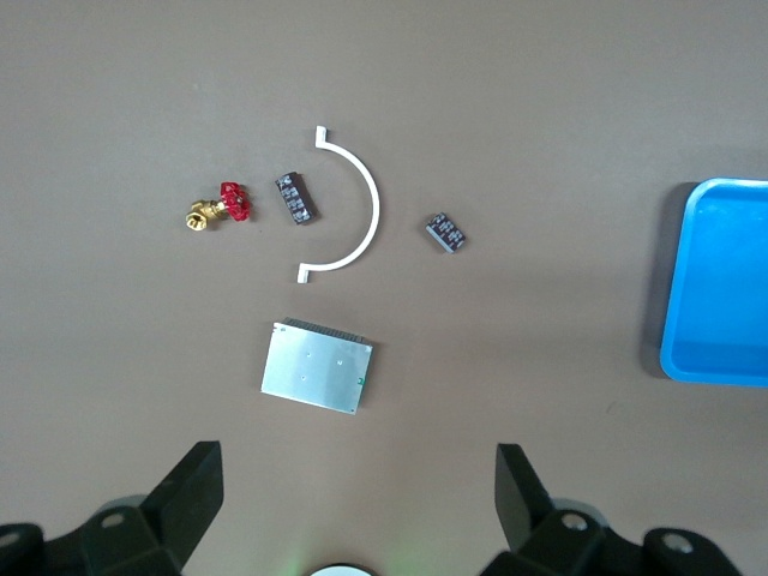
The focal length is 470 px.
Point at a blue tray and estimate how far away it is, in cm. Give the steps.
Pixel: (715, 330)
Edge pixels: (714, 179), (714, 383)
Span in pixels = 383 - 179 = 204 px
Actual span ≈ 26.3 cm
Depth = focal length · actual span / span in pixels = 470 · 26.3 / 204 = 60.6 cm
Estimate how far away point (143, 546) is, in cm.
9.3
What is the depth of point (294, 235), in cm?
61.4
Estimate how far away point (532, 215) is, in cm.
60.5
